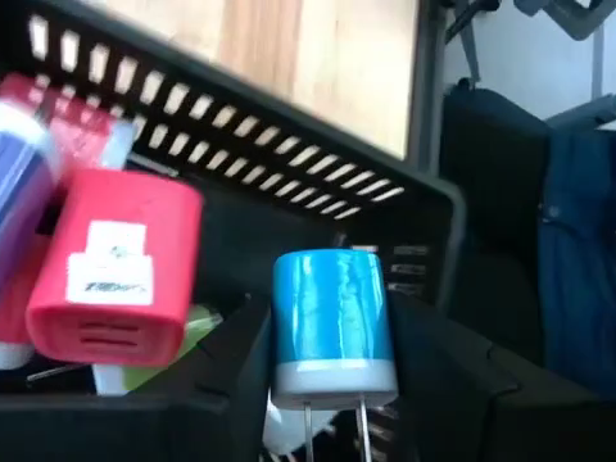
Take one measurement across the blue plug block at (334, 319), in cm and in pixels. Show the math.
True size ≈ 3.8 cm
Opposite edges: (334, 249), (334, 410)
Apparent size = 410 - 249 = 161 px
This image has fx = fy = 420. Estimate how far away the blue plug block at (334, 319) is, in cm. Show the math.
Depth = focal length × true size / apparent size = 420 × 3.8 / 161 = 9.9 cm
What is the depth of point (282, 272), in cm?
10.3
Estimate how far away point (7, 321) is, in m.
0.10
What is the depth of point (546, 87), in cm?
151.9
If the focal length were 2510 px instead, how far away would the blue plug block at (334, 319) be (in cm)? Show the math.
Depth = focal length × true size / apparent size = 2510 × 3.8 / 161 = 59.2 cm
